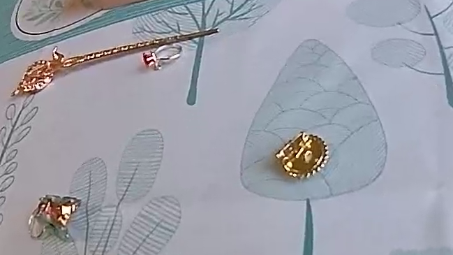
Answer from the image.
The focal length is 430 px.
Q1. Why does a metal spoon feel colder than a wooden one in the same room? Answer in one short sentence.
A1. Metal conducts heat away from your hand faster than wood does.

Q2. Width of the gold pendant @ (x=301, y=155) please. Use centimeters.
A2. 2.0 cm

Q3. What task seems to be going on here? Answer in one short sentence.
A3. Small pieces of jewellery seem to be getting picked up or sorted.

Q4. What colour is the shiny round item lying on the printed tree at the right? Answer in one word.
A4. Gold

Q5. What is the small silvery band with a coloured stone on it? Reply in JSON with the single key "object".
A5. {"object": "ring"}

